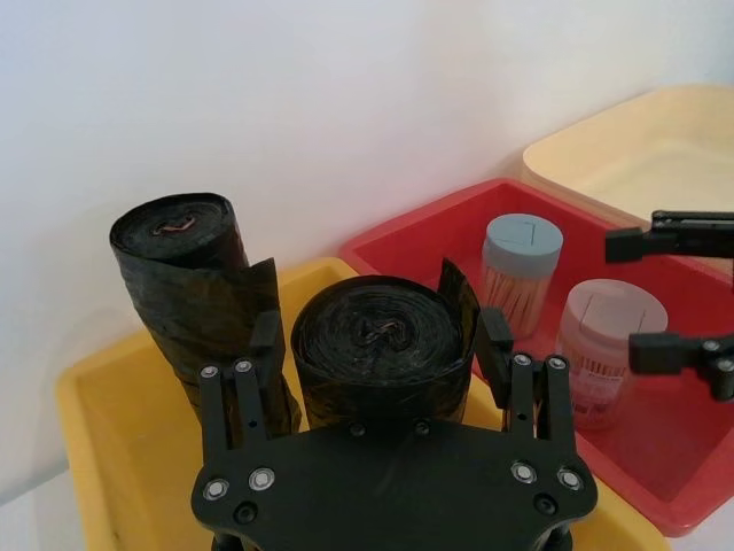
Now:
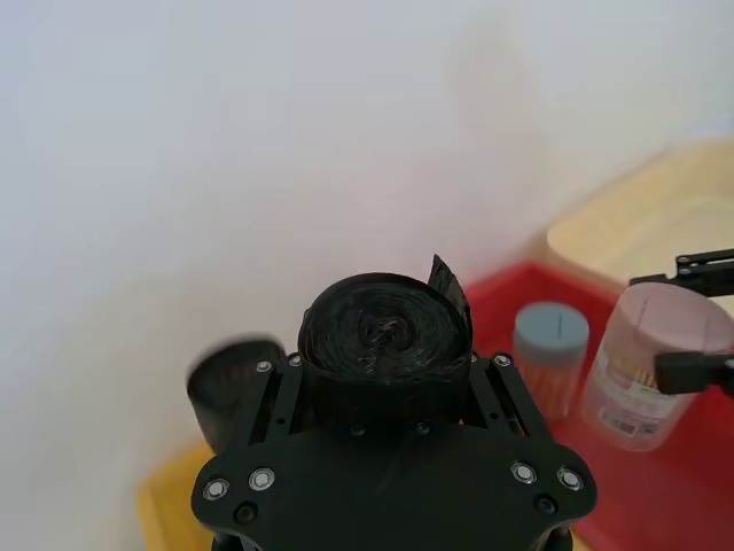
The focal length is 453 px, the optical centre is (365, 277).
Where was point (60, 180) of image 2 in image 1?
out of view
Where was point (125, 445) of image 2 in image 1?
[43, 329]
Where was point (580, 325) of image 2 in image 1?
[554, 234]
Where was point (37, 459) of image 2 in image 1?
out of view
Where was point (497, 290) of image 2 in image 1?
[468, 205]
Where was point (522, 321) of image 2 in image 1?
[493, 230]
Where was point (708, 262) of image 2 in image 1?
moved
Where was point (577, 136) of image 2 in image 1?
[563, 50]
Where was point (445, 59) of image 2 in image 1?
out of view
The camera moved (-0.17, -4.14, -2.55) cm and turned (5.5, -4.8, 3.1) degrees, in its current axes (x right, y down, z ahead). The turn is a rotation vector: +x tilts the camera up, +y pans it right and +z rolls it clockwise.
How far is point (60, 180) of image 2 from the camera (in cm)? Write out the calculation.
In image 1: out of view, so can't triangulate
Estimated depth: about 19.8 cm
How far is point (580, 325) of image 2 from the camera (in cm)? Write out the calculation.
In image 1: (554, 234)
Lens distortion: small
With the camera's turn undone = (554, 234) rotated by (-5.5, 4.8, -3.1) degrees = (597, 265)
Parallax in y = 265 - 325 = -60 px
Pixels from centre = 265 - 277 = -12 px
Depth = (focal length * move down - pixels from centre * move ahead) / parallax = (453 * (-4.14) - (-12) * (-2.55)) / (-60) = (-1875.42 - 30.6) / (-60) = -1906.02 / (-60) = 31.8 cm
